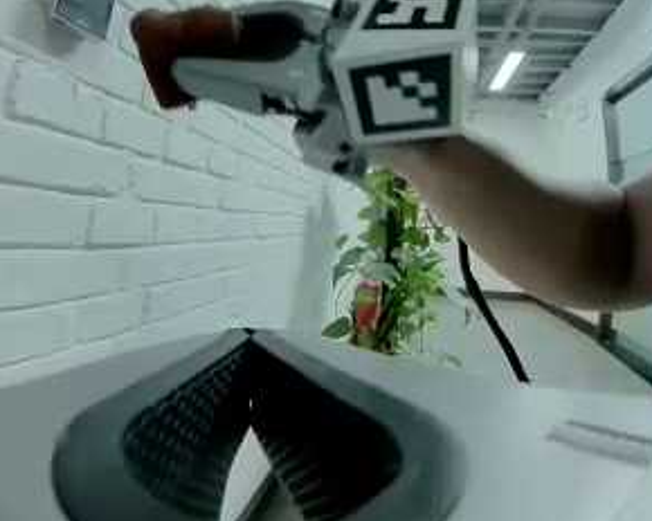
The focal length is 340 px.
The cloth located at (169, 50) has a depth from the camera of 178 mm.
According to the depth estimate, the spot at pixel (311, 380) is 90 mm from the camera.
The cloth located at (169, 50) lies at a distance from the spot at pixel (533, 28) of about 4676 mm.
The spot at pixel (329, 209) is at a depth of 1662 mm.
